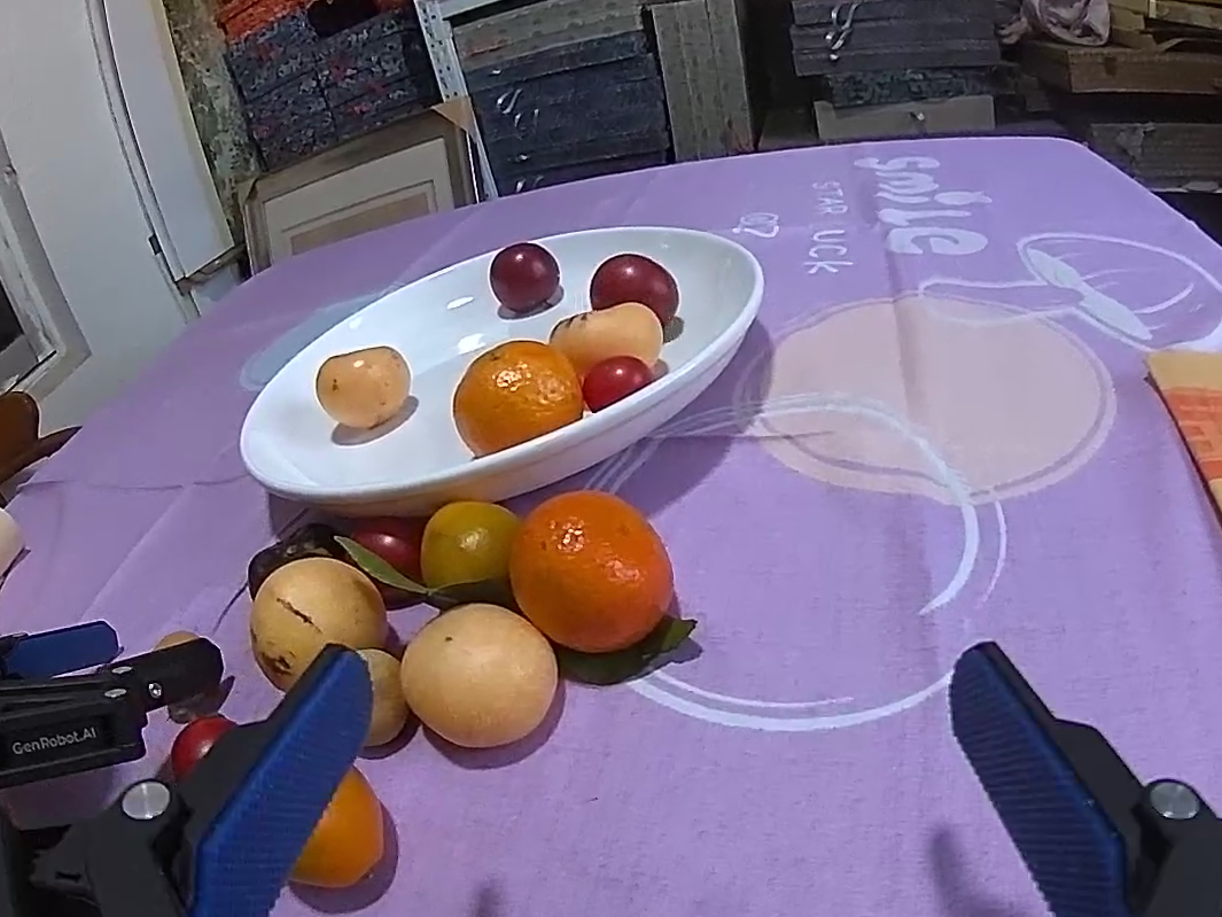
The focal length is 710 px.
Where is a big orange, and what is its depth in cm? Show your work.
Position in the image: (591, 573)
Edges: (529, 511), (651, 633)
Span in the image = √((651 - 529)² + (633 - 511)²) = 173 px
Actual span ≈ 4.8 cm
Distance = focal length · actual span / span in the image = 710 · 4.8 / 173 = 19.7 cm
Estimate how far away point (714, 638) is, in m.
0.20
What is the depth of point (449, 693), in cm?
17.0
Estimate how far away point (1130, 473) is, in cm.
21.2
